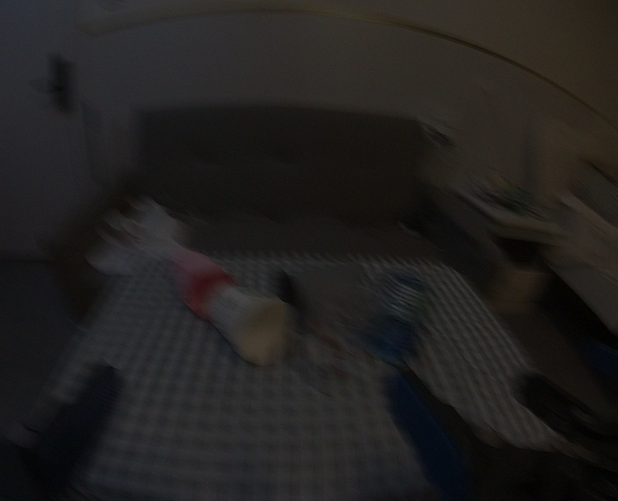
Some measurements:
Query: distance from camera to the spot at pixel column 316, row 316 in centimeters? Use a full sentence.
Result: The z-distance from the camera to the spot at pixel column 316, row 316 is 29.1cm.
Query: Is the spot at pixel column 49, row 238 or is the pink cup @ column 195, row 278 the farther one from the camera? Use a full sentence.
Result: Looking at the spot at pixel column 49, row 238 and the pink cup @ column 195, row 278, the one further back is the spot at pixel column 49, row 238.
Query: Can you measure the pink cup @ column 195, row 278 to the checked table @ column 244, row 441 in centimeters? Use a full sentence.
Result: The pink cup @ column 195, row 278 and the checked table @ column 244, row 441 are 19.7cm apart.
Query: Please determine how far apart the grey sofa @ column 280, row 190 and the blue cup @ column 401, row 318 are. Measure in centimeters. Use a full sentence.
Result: distance from the grey sofa @ column 280, row 190 to the blue cup @ column 401, row 318 is roughly 97.1cm
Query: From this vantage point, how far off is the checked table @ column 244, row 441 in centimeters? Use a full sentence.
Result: The distance between the lens and the checked table @ column 244, row 441 is 23.9cm.
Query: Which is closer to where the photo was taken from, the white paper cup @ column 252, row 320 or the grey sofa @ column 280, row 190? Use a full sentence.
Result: Looking at the white paper cup @ column 252, row 320 and the grey sofa @ column 280, row 190, the camera sits closer to the white paper cup.
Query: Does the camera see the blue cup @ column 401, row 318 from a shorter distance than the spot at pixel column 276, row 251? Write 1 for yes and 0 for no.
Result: 1
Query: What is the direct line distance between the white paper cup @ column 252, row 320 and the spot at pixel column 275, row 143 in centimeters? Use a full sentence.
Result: The vector from the white paper cup @ column 252, row 320 to the spot at pixel column 275, row 143 has a length of 98.2cm.
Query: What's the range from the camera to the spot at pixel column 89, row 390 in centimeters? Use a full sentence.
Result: From where the picture was taken, the spot at pixel column 89, row 390 is about 7.2cm away.
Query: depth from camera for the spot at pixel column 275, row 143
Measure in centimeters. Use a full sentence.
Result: From the lens, the spot at pixel column 275, row 143 is about 118.1cm away.
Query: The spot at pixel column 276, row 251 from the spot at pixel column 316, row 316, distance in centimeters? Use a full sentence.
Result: As the crow flies, the spot at pixel column 276, row 251 to the spot at pixel column 316, row 316 is 72.4cm.
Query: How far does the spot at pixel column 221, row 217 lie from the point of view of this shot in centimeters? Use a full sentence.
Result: The camera is separated from the spot at pixel column 221, row 217 by 121.5cm.
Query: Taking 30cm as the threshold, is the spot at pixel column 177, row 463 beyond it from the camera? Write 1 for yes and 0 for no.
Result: 0
